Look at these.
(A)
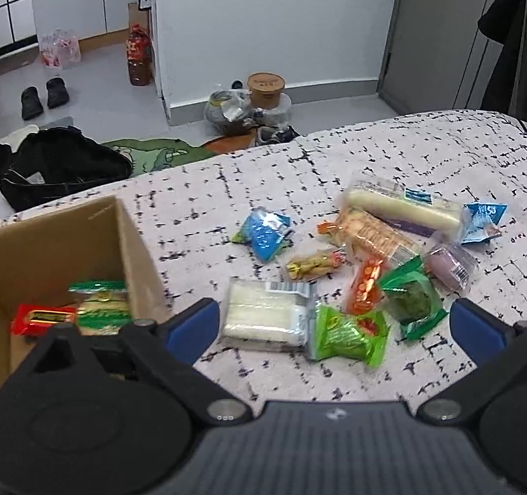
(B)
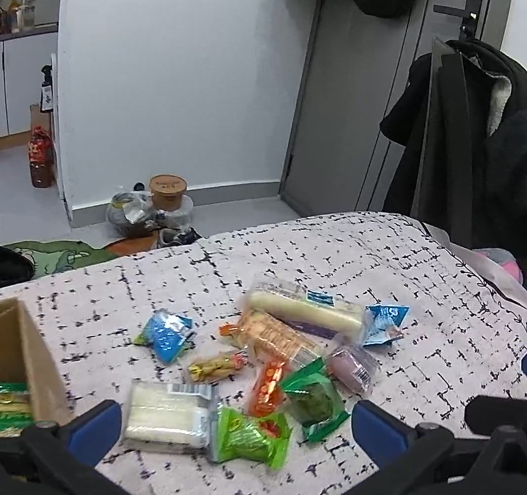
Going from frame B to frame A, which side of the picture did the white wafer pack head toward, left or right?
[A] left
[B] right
B
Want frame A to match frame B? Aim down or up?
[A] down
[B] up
B
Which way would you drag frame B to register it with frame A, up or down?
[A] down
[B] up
B
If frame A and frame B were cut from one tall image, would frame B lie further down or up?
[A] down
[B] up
B
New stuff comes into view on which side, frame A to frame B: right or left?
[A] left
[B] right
B
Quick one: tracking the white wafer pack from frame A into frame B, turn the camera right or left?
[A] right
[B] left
B
